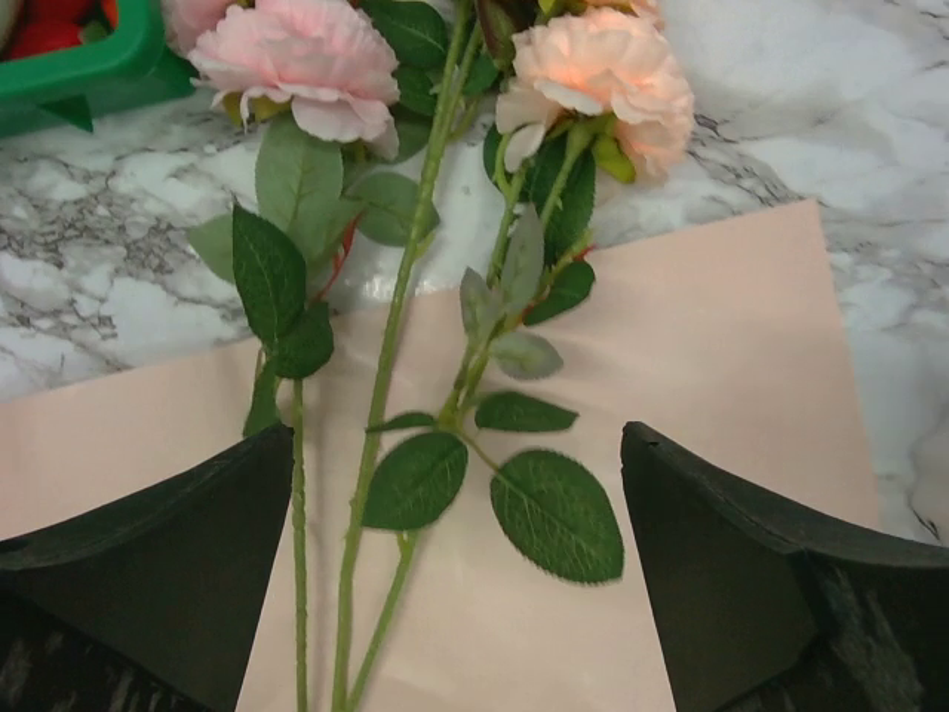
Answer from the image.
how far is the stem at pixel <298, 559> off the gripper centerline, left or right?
left: 0.077 m
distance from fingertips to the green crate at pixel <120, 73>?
0.186 m
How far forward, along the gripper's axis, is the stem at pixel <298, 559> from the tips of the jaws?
0.021 m
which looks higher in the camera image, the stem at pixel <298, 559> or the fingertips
the fingertips
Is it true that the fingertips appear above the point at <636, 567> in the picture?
yes
